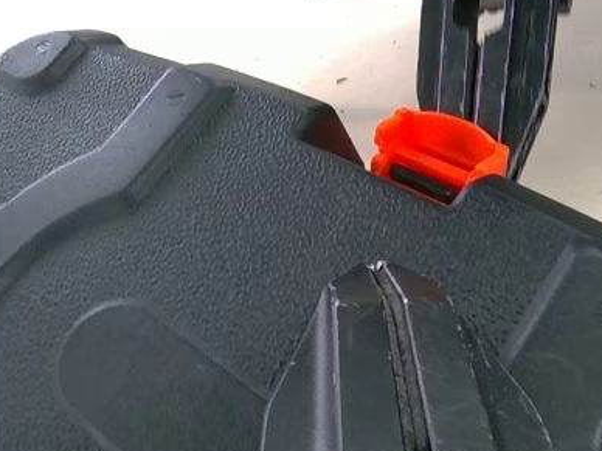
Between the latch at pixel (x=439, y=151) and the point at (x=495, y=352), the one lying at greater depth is the latch at pixel (x=439, y=151).
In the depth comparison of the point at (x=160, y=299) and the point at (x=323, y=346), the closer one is the point at (x=323, y=346).
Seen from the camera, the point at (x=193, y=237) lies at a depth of 12.6 cm.
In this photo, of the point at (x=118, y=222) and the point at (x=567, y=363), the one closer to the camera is the point at (x=567, y=363).
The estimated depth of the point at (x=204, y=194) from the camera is 13.2 cm.
